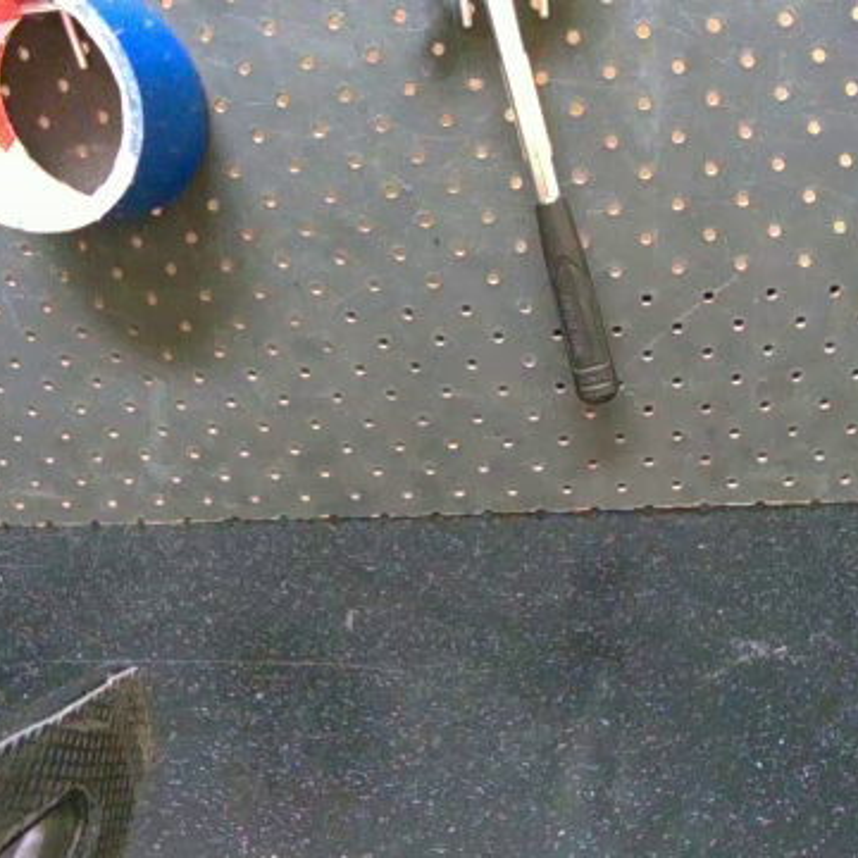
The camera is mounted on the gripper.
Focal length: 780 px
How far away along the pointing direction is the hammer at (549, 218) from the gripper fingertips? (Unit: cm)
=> The forward offset of the hammer at (549, 218) from the gripper's fingertips along the gripper's pointing direction is 21.7 cm.
